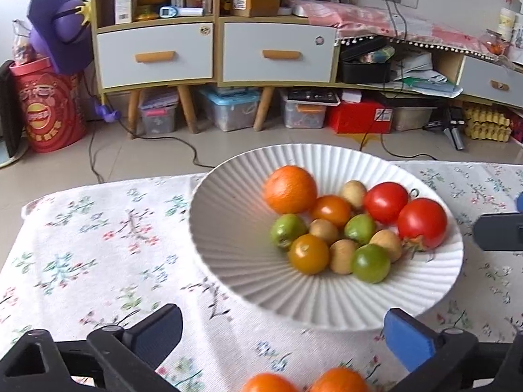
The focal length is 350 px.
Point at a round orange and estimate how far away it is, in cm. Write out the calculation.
Pixel: (289, 190)
Edges: (262, 191), (316, 187)
Size in the image = √((316 − 262)² + (191 − 187)²) = 54 px
Actual size ≈ 4.2 cm
Distance = focal length × actual size ÷ size in the image = 350 × 4.2 ÷ 54 = 27.2 cm
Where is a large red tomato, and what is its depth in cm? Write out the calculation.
Pixel: (385, 199)
Edges: (374, 219), (396, 183)
Size in the image = √((396 − 374)² + (219 − 183)²) = 42 px
Actual size ≈ 3.4 cm
Distance = focal length × actual size ÷ size in the image = 350 × 3.4 ÷ 42 = 28.3 cm
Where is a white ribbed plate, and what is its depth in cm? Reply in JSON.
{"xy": [230, 220], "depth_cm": 26.1}
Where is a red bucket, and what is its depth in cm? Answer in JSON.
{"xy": [50, 100], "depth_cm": 90.4}
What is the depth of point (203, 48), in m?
0.91
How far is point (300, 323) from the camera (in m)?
0.18
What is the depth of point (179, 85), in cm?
100.5
